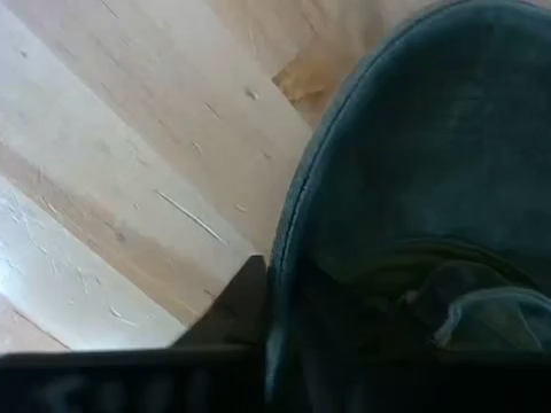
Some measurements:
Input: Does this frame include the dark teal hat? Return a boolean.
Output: true
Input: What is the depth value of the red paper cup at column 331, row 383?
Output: can't see any red paper cup
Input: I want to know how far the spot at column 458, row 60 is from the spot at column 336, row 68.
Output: 1.5 inches
